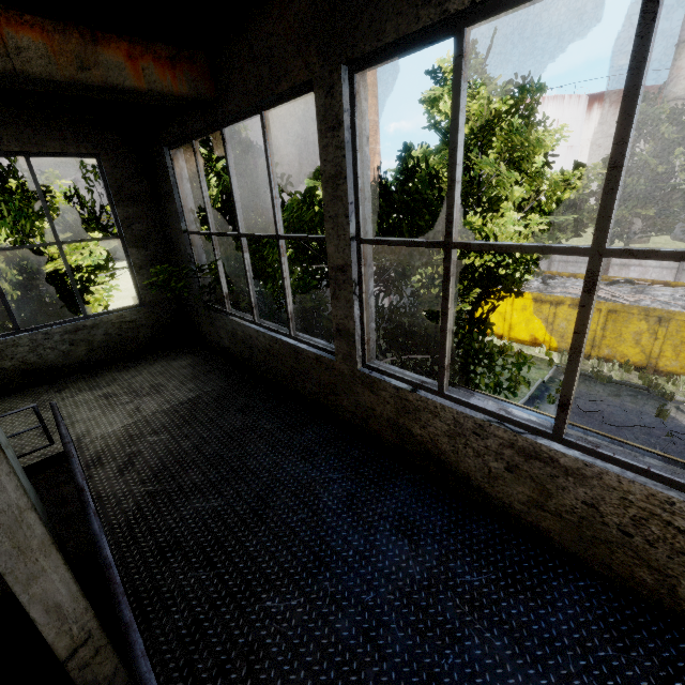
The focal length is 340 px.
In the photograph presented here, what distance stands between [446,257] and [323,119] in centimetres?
162

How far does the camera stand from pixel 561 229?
27.9 meters

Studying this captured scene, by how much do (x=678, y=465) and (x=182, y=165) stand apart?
23.0 ft

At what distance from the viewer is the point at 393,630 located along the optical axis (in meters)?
2.22

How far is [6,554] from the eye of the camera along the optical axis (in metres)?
3.62

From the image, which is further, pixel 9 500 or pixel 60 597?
pixel 60 597

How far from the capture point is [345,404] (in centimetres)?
402

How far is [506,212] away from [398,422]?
7.09 metres

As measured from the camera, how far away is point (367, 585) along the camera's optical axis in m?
2.49

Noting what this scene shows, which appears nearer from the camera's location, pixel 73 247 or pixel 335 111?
pixel 335 111

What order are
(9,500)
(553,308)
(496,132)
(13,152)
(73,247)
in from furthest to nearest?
1. (553,308)
2. (73,247)
3. (496,132)
4. (13,152)
5. (9,500)

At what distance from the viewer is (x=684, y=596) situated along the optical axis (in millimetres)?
2076

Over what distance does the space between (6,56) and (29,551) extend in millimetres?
4793

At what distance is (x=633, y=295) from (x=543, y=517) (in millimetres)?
15497

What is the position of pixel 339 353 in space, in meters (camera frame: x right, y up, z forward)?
(-0.03, -0.12, 3.80)

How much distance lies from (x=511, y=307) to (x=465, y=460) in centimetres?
1522

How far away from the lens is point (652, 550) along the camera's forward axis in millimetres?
2125

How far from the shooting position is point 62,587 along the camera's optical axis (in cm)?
407

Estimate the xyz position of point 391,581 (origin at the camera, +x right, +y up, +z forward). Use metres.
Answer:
(0.36, -1.75, 2.51)

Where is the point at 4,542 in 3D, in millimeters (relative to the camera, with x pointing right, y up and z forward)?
(-3532, -2088, 3582)

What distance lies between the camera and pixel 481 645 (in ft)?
6.96

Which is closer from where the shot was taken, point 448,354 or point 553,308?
point 448,354

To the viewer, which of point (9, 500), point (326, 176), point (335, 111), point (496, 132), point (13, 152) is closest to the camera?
point (335, 111)
